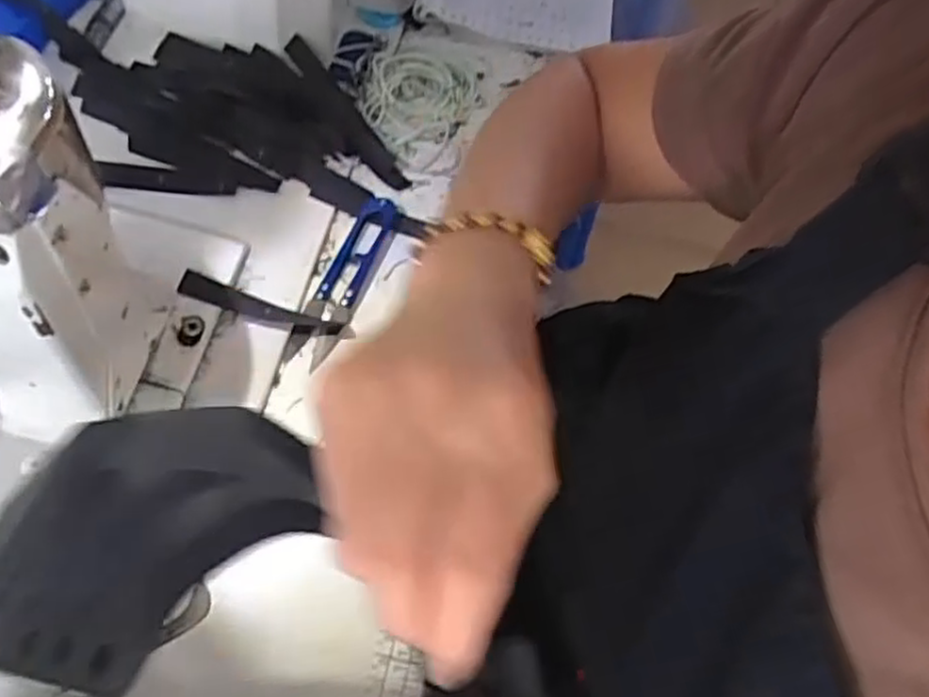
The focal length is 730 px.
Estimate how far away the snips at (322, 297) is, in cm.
43.7
